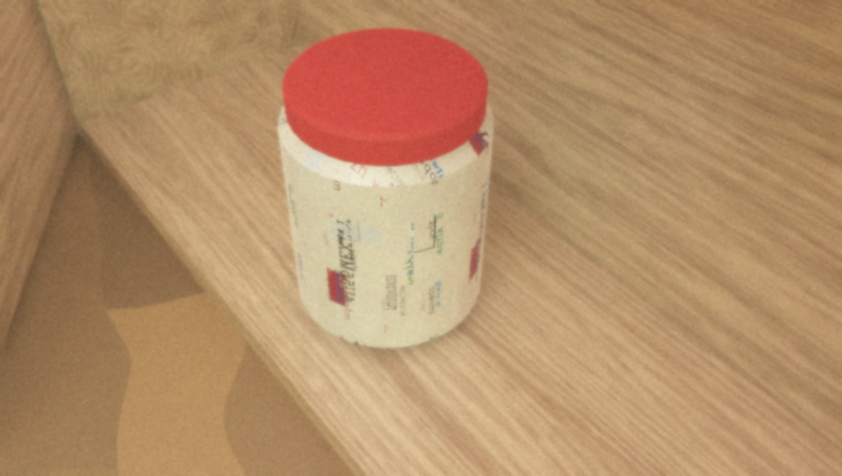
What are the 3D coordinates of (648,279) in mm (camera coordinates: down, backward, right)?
(19, -382, 106)

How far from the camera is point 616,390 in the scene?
0.353m

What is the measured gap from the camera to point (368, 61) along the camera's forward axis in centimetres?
32.5

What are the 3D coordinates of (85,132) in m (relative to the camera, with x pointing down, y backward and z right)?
(-0.063, -0.490, -0.201)

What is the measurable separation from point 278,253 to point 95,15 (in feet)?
0.598

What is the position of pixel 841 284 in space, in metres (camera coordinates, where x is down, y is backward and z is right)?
(0.017, -0.299, 0.153)

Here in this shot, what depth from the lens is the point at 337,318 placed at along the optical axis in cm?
35.7

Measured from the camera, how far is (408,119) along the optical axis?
0.296 m

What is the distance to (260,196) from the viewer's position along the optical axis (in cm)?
44.6

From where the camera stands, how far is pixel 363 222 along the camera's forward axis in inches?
12.29

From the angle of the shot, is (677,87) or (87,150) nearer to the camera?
(677,87)

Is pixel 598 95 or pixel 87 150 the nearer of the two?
pixel 598 95

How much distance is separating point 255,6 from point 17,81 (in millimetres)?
164

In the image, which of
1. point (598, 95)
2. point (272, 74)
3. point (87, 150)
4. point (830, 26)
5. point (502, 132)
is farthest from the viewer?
point (272, 74)

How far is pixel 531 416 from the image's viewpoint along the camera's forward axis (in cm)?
34.3

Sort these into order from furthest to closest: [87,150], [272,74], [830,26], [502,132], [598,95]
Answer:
[272,74] > [87,150] > [502,132] > [598,95] > [830,26]

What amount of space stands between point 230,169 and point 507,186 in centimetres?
15.6

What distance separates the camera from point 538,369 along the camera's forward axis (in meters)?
0.361

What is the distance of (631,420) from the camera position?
342mm

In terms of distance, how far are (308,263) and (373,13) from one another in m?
0.193

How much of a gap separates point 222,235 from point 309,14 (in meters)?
0.191

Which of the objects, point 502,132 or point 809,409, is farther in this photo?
point 502,132

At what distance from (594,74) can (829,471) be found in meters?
0.188
